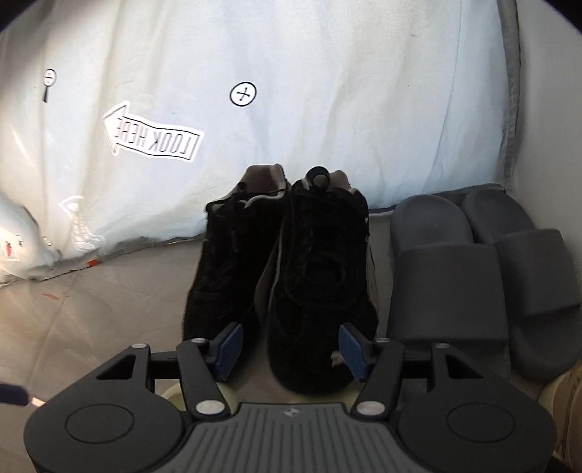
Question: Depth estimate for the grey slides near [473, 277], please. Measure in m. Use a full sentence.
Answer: The grey slides near [473, 277] appears at a camera distance of 0.166m.

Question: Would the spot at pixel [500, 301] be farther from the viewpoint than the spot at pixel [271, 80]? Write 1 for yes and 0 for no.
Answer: 0

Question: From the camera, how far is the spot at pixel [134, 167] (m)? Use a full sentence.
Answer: The spot at pixel [134, 167] lies at roughly 0.292m from the camera.

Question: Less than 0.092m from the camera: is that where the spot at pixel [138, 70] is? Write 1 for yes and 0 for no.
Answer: 0

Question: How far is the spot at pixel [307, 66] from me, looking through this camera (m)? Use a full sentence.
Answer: Relative to the camera, the spot at pixel [307, 66] sits at a depth of 0.212m.

